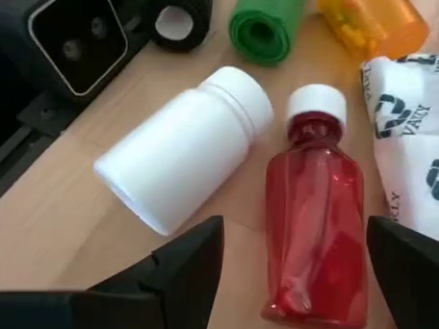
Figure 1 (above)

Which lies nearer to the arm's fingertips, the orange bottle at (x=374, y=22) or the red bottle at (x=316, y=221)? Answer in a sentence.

Go with the red bottle.

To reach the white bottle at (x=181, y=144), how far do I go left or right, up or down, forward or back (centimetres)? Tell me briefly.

Looks like 4.2 cm left, 2.5 cm up and 1.9 cm forward.

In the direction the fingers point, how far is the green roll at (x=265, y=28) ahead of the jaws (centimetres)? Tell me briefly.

Roughly 8.7 cm.

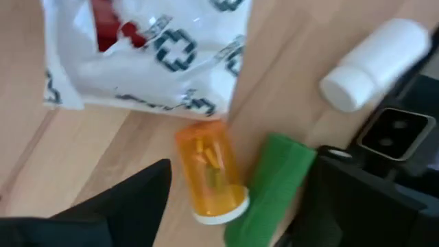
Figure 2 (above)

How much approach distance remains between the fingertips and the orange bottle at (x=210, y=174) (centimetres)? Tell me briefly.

Something like 4.2 cm.

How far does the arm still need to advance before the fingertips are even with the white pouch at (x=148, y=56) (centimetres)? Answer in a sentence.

That'd be 3.8 cm.

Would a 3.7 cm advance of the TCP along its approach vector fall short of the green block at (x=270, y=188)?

Yep.

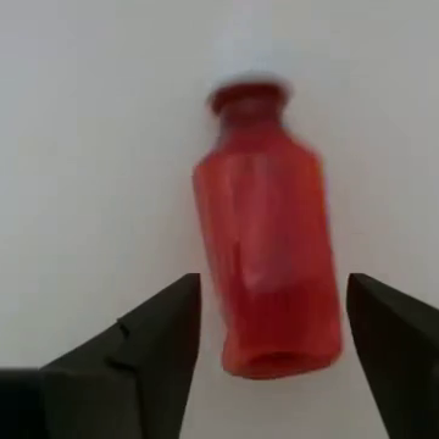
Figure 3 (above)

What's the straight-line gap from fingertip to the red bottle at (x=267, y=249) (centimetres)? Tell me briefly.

1.3 cm from the fingertips.

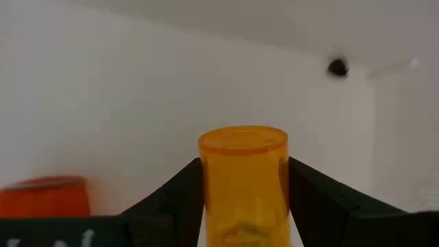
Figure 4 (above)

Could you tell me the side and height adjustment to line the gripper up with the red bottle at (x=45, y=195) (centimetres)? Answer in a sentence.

10.2 cm left and 1.8 cm down should do it.

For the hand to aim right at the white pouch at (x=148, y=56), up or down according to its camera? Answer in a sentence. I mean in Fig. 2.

It has to go up to point at the white pouch at (x=148, y=56).

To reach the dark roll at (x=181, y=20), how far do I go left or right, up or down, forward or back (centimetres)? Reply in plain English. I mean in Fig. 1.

5.5 cm left, 7.4 cm up and 8.4 cm forward in the hand's frame.

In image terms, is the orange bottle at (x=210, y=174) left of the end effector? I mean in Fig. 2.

Yep.

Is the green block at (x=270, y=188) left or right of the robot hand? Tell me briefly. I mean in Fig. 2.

Right, I think.

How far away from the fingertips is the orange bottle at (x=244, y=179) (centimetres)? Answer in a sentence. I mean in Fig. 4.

The gap is 2.5 cm.

